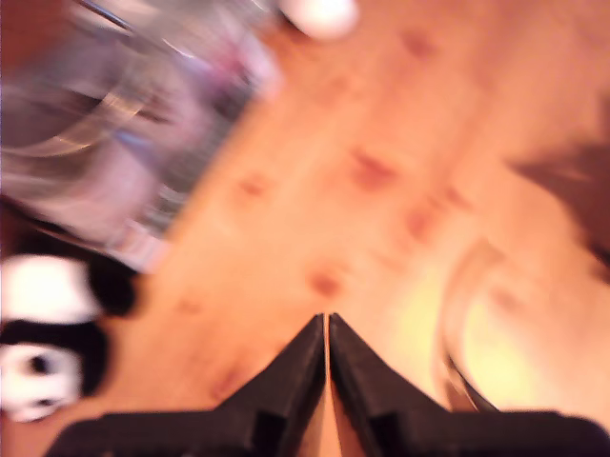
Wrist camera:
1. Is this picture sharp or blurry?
It is quite blurry, with most of the scene out of focus.
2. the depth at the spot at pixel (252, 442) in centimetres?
5.4
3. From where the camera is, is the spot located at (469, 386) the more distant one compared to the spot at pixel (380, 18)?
no
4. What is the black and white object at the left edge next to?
It is next to a clear, see-through container.
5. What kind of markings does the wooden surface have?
It has scattered reddish-brown spots that look like wood knots.
